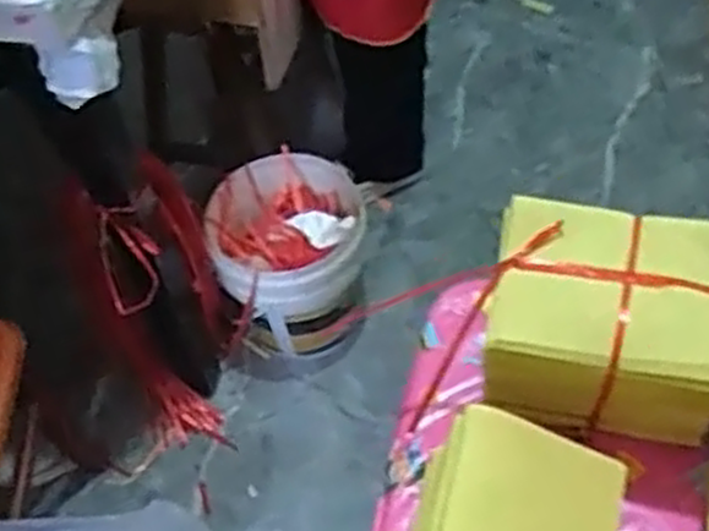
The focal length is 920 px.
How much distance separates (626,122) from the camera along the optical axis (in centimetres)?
176.3

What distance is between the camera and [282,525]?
1421 millimetres

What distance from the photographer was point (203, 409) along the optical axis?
1.509 metres

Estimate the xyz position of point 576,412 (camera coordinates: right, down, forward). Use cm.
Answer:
(15.8, 10.5, 65.1)

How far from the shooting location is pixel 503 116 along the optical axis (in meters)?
1.810

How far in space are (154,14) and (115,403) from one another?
0.649m

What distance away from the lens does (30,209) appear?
5.523ft

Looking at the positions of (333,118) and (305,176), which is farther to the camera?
(333,118)

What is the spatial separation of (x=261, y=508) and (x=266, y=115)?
0.756 m

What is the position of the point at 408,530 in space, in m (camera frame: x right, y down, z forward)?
(0.037, 0.183, 0.635)

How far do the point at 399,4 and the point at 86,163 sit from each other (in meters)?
0.634

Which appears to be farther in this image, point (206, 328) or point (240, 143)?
point (240, 143)

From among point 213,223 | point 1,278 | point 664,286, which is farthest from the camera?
point 1,278

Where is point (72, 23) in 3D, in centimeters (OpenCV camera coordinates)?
(-27.9, -24.0, 92.3)

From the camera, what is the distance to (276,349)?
1545 mm

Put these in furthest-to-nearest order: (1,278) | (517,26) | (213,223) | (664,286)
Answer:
(517,26) → (1,278) → (213,223) → (664,286)

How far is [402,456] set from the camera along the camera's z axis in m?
0.670

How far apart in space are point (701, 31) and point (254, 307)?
1.144m

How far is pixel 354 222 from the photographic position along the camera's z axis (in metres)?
1.401

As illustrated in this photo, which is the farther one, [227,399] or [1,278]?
[1,278]

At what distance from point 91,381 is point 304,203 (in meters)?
0.486

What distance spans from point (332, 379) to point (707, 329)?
1091 millimetres

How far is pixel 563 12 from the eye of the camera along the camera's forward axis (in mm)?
1935
